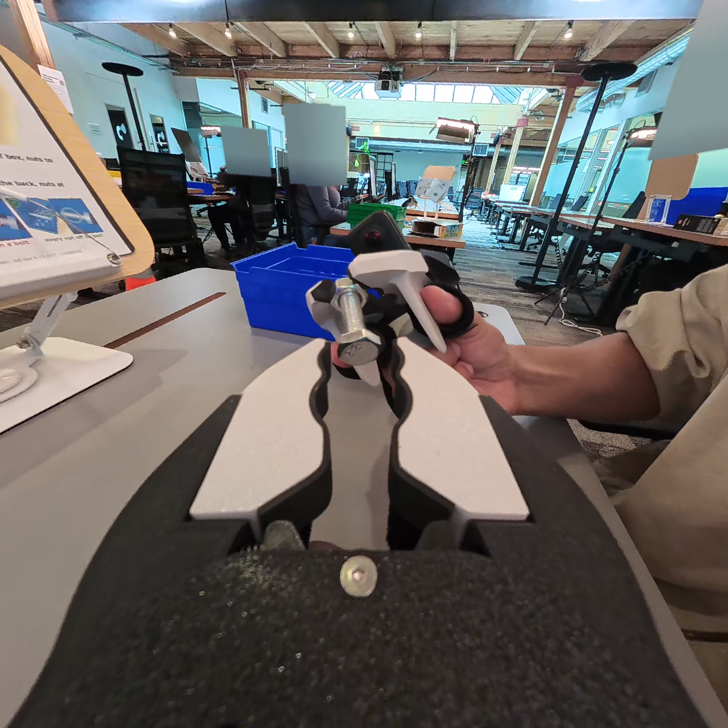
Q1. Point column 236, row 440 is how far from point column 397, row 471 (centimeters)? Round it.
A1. 4

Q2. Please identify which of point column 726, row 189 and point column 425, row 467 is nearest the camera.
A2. point column 425, row 467

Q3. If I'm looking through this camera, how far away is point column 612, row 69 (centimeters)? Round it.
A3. 263

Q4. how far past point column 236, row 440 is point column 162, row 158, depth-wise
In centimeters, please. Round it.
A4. 214

